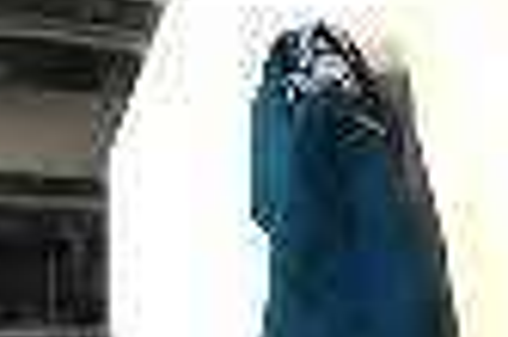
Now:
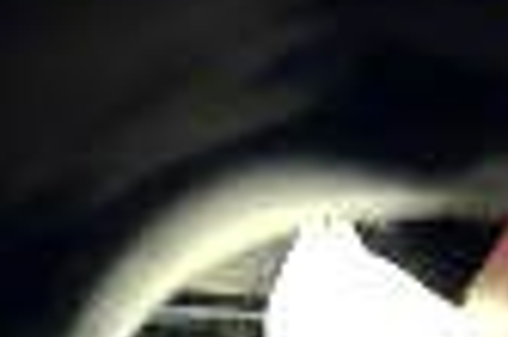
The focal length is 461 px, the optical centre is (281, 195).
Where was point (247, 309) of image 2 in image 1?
[84, 196]
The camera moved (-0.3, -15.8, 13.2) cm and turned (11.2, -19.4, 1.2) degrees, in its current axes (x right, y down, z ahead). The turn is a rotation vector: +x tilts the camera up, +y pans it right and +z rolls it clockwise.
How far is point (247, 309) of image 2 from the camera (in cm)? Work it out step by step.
In image 1: (84, 196)
Lens distortion: too large to triangulate
Depth ≈ 355.8 cm
